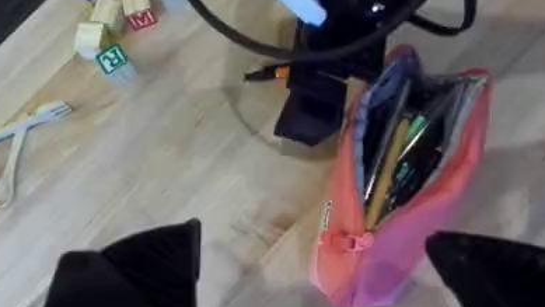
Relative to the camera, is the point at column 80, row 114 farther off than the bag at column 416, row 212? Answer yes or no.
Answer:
yes
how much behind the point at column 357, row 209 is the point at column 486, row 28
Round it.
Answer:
approx. 5 inches
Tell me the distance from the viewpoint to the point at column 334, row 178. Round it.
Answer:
approx. 17 inches
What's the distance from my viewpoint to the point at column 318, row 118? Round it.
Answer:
approx. 17 inches
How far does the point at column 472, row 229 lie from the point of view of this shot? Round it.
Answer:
approx. 19 inches
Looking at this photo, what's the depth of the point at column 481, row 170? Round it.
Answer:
approx. 19 inches
